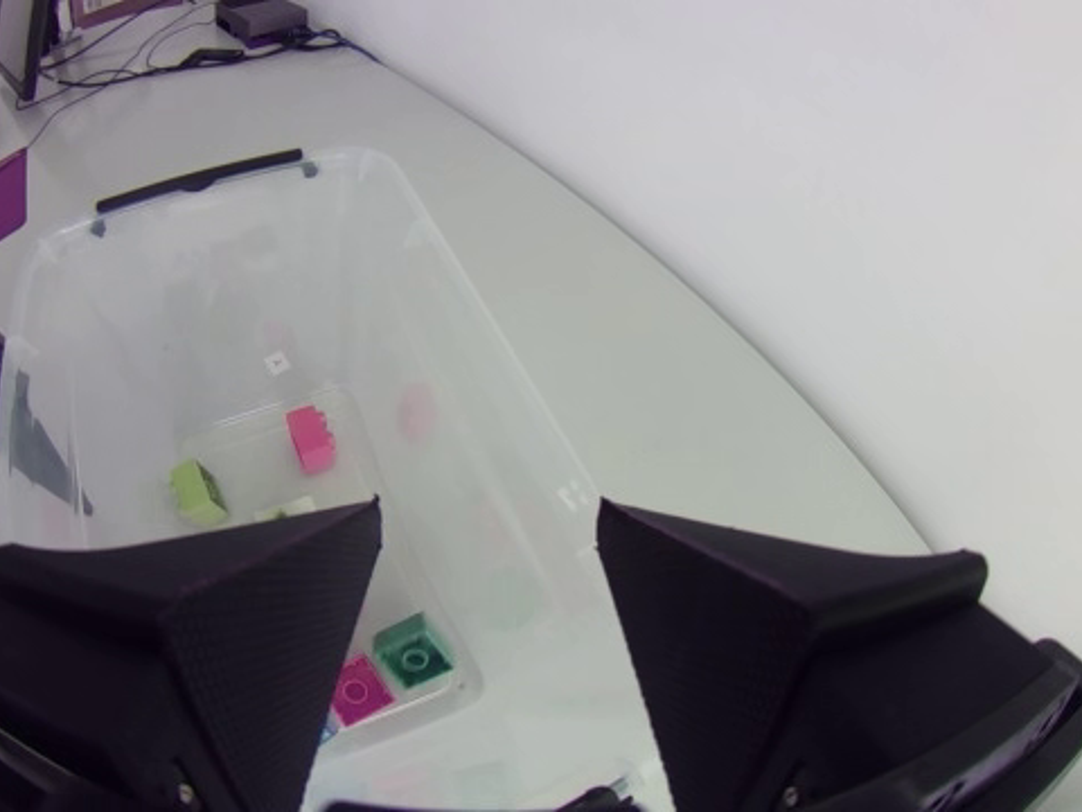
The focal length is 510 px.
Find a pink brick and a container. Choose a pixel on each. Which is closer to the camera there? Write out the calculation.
Pink brick: at (307, 429), depth ≈ 29.7 cm
Container: at (262, 296), depth ≈ 26.0 cm
Comparison: 26.0 < 29.7
Closer: container
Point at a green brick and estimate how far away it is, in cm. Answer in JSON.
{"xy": [413, 655], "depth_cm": 24.4}
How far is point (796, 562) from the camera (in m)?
0.061
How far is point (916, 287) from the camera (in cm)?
31.7
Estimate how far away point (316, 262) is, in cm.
26.0
